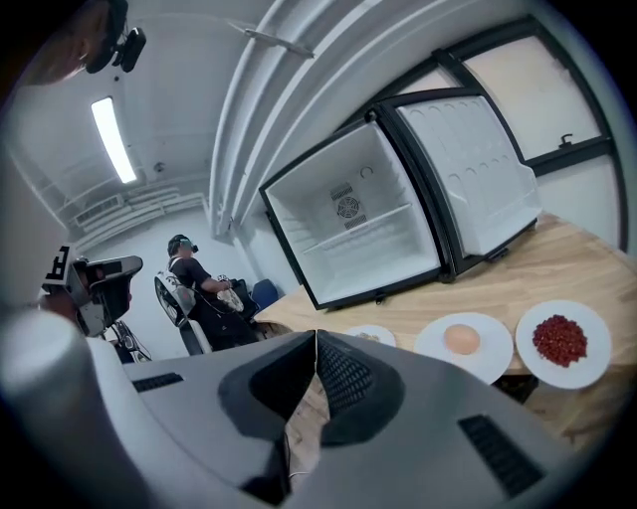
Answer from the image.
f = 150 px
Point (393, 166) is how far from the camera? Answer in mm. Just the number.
335

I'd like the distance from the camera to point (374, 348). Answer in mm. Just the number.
76

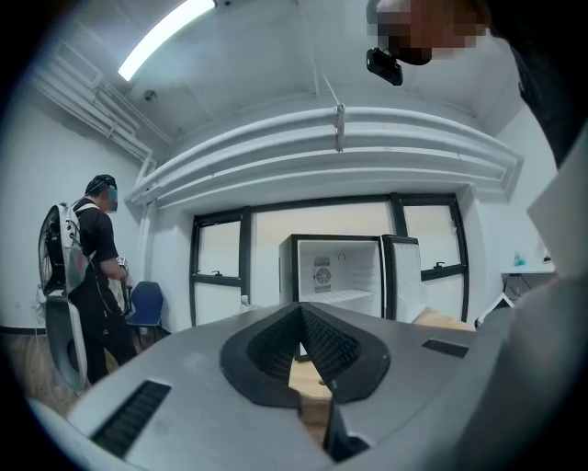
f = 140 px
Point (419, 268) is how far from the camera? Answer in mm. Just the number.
657

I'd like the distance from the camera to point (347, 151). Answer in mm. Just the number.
1022

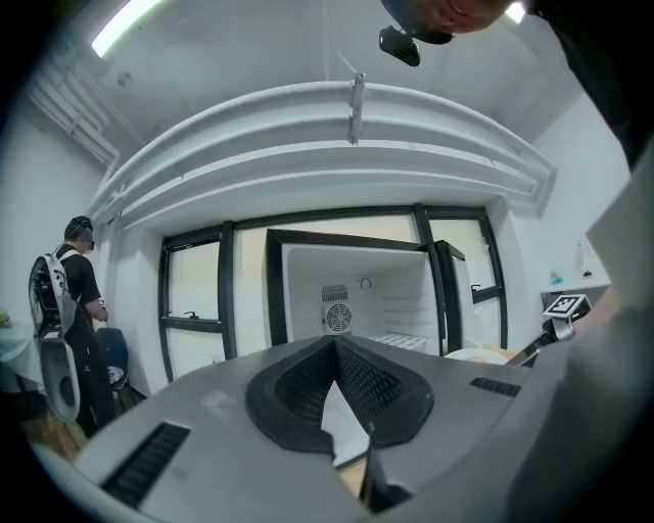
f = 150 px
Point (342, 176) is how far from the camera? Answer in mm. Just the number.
978

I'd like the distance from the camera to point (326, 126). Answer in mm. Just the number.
687

